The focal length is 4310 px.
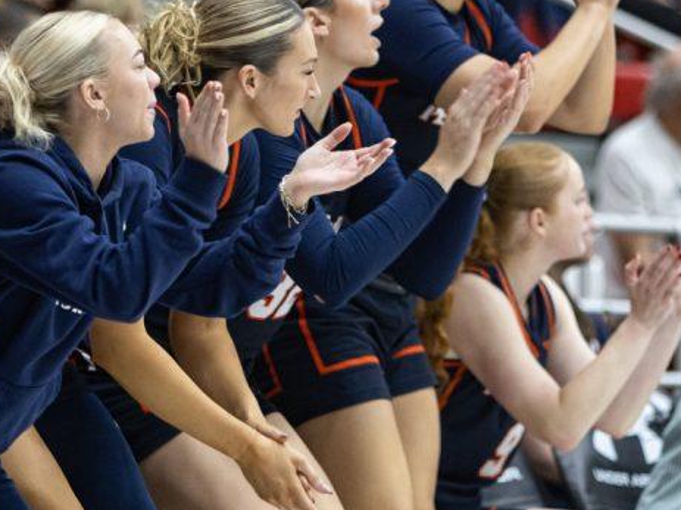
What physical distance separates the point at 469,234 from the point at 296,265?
1.90ft

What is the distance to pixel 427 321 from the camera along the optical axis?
8.63 m

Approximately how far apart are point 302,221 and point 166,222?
0.66 metres

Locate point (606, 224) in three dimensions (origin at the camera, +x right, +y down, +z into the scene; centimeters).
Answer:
(68, -8, 1094)

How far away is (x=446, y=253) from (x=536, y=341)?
1.31 m

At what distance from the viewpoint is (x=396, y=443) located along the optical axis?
7784 mm

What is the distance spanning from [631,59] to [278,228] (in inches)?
432

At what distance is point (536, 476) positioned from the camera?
9.84 m

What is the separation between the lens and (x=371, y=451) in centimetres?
769

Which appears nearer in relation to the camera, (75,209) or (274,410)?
(75,209)

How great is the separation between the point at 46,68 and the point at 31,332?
1.57 feet

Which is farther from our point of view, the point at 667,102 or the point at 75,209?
the point at 667,102

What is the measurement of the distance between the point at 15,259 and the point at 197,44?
3.99 ft

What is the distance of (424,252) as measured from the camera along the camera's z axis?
7785 millimetres

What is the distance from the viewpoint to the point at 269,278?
22.2 feet

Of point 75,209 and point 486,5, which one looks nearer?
point 75,209

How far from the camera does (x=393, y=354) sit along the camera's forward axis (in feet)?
26.4

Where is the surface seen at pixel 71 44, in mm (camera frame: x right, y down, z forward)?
(-410, -321, 6576)

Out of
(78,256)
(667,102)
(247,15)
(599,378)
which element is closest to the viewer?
(78,256)

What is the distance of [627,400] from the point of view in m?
9.01

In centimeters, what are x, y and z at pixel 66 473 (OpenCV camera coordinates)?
(-45, 36, 702)

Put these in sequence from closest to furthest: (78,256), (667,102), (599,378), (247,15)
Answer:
(78,256) → (247,15) → (599,378) → (667,102)

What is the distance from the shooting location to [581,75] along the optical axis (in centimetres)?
867
